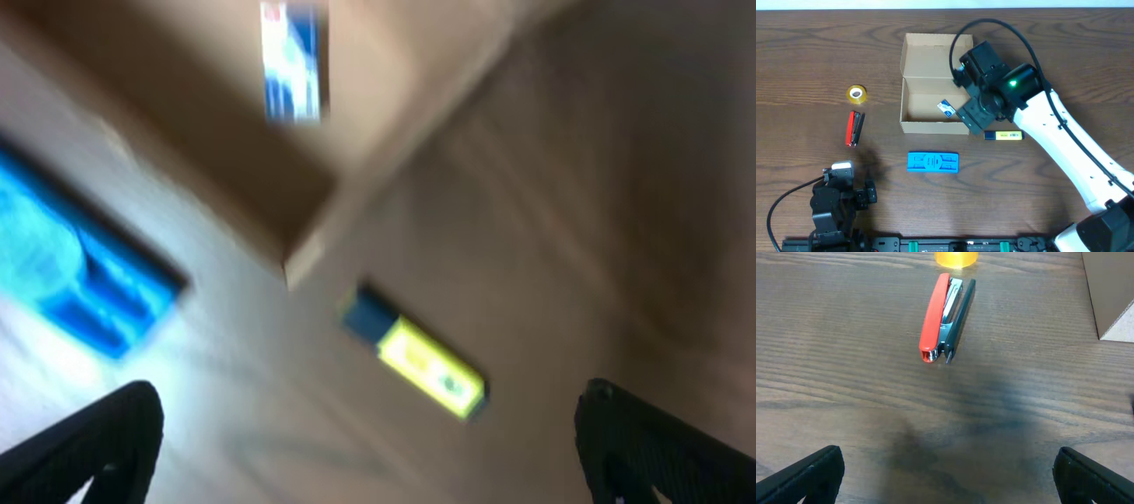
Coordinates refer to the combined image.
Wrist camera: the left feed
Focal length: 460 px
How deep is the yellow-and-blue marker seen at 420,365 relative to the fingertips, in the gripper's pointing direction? 16.5 cm more.
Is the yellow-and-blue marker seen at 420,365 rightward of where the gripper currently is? yes
